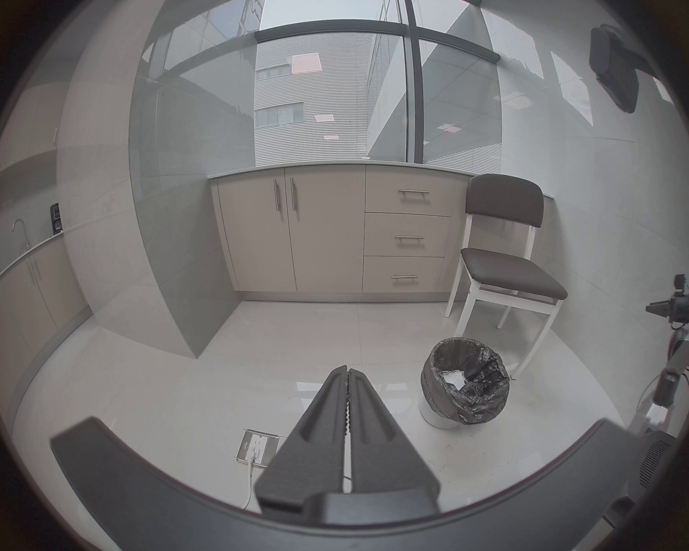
Prompt: Using depth, how far is point (x=305, y=305) from point (x=495, y=268) (centimetres)? Answer in JSON.
Response: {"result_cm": 99.3}

Prompt: Nearer to camera: point (x=281, y=205), or point (x=305, y=305)? Answer in JSON.
Response: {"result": "point (x=281, y=205)"}

Prompt: How much more distant than point (x=318, y=363) is point (x=366, y=122) (centimetres)? Answer in JSON.
Response: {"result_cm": 31.1}

Prompt: How far is point (x=342, y=299) to point (x=281, y=205) (centimetres)? Answer in JSON.
Response: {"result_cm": 64.8}

Prompt: Give me the range from the camera to point (x=495, y=268). (Unit: centimetres) Answer in JSON.
Response: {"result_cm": 53.5}

Prompt: Depth of point (x=342, y=299) from the viewer (centimetres)? Answer in JSON.
Response: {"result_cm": 114.4}

Prompt: From the camera, how far is point (x=490, y=170) (centimetres)? Answer in JSON.
Response: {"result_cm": 112.6}

Prompt: I'm wondering how far point (x=490, y=170) is from point (x=318, y=363). (Unit: centimetres) Answer in JSON.
Response: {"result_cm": 182.8}

